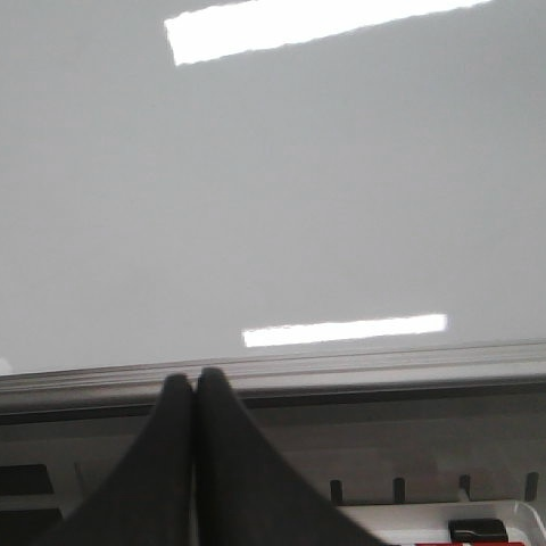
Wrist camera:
| lateral gap from the gripper to the small white tray at (398,523) | Right 13cm |
| the small white tray at (398,523) offset from fingertips along pointing direction | 18cm |
